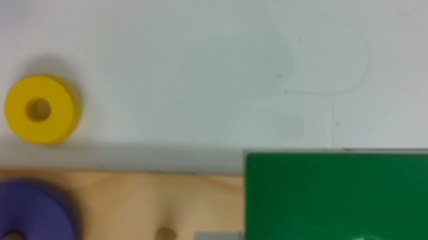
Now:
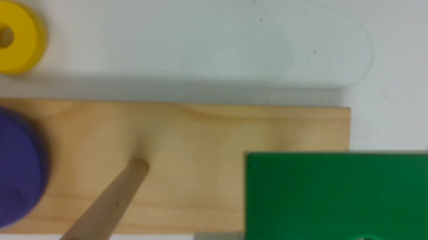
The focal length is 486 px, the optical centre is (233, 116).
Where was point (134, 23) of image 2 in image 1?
[164, 94]
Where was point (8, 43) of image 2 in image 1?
[45, 116]
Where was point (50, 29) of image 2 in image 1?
[84, 100]
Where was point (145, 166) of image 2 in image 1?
[173, 235]
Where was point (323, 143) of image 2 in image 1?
hidden
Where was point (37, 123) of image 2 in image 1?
[71, 193]
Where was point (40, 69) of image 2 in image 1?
[74, 139]
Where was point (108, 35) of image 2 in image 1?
[139, 106]
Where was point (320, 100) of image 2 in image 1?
hidden
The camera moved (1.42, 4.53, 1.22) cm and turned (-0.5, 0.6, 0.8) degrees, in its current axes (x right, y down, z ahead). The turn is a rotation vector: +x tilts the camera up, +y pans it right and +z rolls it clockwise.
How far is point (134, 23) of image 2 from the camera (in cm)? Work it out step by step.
In image 1: (164, 94)
Lens distortion: small
Corrected for the turn = (164, 94) rotated by (0.5, -0.6, -0.8) degrees = (158, 91)
Disparity in y = 91 - 23 = 68 px
Pixels from centre = 91 - 116 = -25 px
Depth = (focal length × move down - pixels from centre × move ahead) / disparity = (486 × 4.53 - (-25) × 1.22) / 68 = (2201.58 - (-30.5)) / 68 = 2232.08 / 68 = 32.8 cm
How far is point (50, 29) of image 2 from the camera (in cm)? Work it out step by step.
In image 1: (84, 100)
Lens distortion: small
Corrected for the turn = (84, 100) rotated by (0.5, -0.6, -0.8) degrees = (78, 98)
Disparity in y = 98 - 29 = 69 px
Pixels from centre = 98 - 116 = -18 px
Depth = (focal length × move down - pixels from centre × move ahead) / disparity = (486 × 4.53 - (-18) × 1.22) / 69 = (2201.58 - (-21.96)) / 69 = 2223.54 / 69 = 32.2 cm
